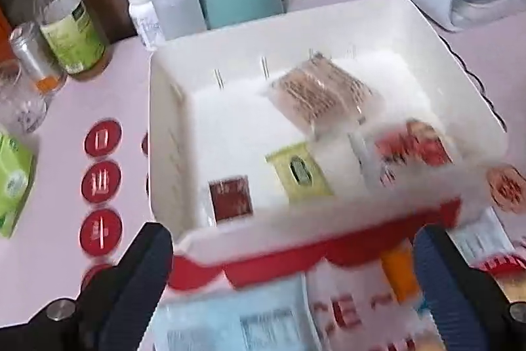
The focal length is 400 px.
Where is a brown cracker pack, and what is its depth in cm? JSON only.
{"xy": [323, 91], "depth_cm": 43.4}
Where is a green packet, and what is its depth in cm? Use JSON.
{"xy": [298, 170], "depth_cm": 40.6}
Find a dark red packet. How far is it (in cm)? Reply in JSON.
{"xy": [231, 196], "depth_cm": 40.2}
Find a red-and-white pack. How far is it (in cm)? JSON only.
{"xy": [412, 147], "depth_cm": 36.6}
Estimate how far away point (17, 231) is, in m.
0.401
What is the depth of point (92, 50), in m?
0.530
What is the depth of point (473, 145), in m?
0.375
